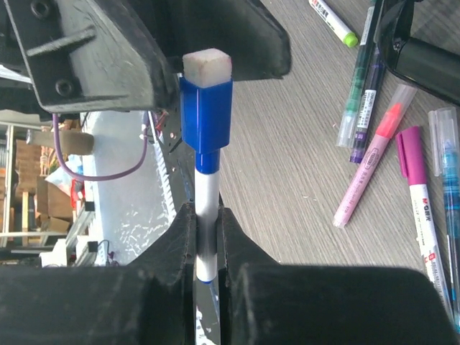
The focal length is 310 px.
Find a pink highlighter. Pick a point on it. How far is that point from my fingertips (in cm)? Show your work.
Where the fingertips would meet: at (208, 214), depth ≈ 14.9 cm
Pink highlighter: at (405, 91), depth ≈ 21.9 cm
Ahead = object depth − fingertip depth = 21.9 − 14.9 = 7.0 cm
Right of the fingertips ≈ 13.9 cm
Down from the fingertips ≈ -7.8 cm
Distance = √(ahead² + right² + down²) = √(7.0² + 13.9² + (-7.8)²) = 17.4 cm
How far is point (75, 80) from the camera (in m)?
0.127
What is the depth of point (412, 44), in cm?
20.4
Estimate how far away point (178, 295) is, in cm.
4.5
